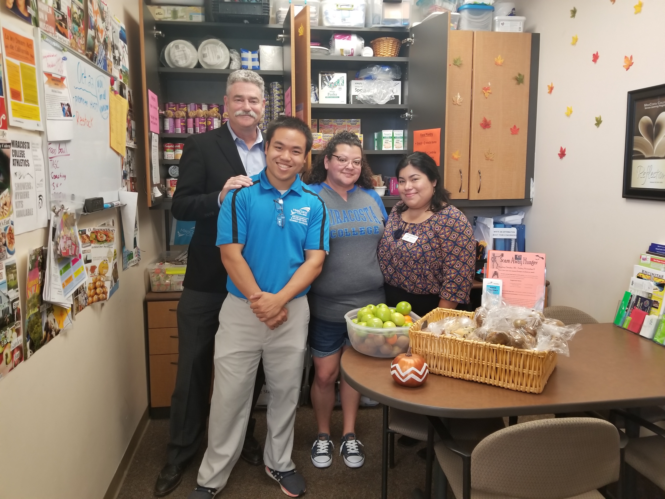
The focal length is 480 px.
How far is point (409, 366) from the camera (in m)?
1.431
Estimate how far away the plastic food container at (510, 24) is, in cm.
298.4
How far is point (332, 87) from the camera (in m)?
3.064
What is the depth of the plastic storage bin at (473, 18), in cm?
299.0
